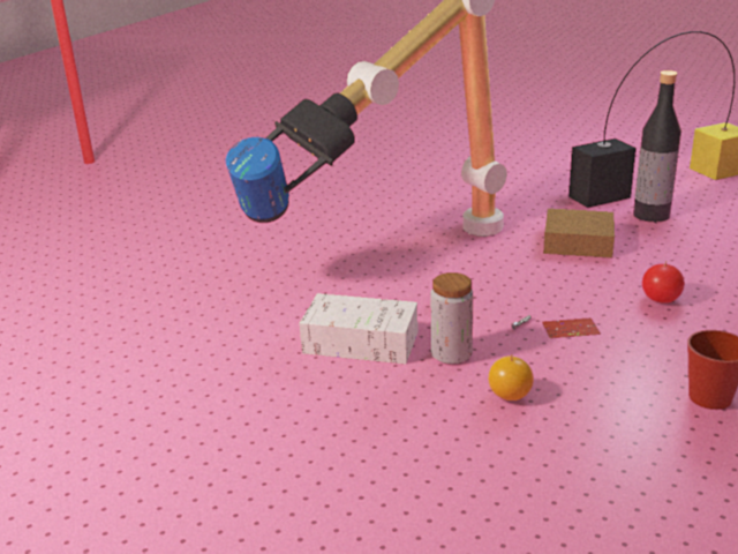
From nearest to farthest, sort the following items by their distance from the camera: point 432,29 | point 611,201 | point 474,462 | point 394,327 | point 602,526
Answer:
point 602,526
point 474,462
point 394,327
point 432,29
point 611,201

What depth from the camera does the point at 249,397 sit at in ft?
4.262

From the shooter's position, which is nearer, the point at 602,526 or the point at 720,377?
the point at 602,526

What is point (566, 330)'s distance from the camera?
1.426 metres

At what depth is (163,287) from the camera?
161.9 centimetres

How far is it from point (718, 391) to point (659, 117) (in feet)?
2.267

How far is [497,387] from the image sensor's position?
4.070 ft

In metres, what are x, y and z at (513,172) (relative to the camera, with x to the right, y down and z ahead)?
(0.345, -0.249, 2.064)

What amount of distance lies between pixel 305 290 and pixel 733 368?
746 millimetres

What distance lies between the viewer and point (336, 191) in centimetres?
200.5

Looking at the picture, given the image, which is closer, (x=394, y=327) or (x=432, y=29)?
(x=394, y=327)

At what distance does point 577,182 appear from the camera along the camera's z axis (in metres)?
1.873

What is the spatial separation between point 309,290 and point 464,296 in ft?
1.256

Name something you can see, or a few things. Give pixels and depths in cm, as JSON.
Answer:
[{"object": "box", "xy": [359, 328], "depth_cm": 135.0}, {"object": "jar", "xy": [452, 317], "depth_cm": 130.8}, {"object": "card", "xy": [571, 328], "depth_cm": 143.2}, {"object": "cup", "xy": [715, 375], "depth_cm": 118.9}]

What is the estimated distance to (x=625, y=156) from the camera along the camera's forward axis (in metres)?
1.840

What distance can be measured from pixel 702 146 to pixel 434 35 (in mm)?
808

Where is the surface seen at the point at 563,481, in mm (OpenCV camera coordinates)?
(249, 262, 1107)

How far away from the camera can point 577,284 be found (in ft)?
5.136
